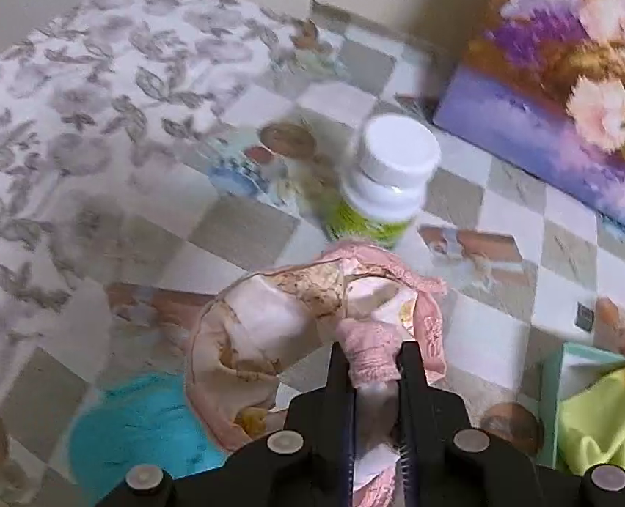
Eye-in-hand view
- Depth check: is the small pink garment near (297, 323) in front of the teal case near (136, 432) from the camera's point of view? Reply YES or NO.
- YES
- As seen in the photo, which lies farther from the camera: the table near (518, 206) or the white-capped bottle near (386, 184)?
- It's the table.
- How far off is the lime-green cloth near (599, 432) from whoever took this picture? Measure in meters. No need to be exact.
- It's roughly 0.25m from the lens.
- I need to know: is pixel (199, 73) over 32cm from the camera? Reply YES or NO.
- YES
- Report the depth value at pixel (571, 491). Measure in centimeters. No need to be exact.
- It's about 6cm away.
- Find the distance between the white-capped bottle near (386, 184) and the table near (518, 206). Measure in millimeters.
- Roughly 201mm.
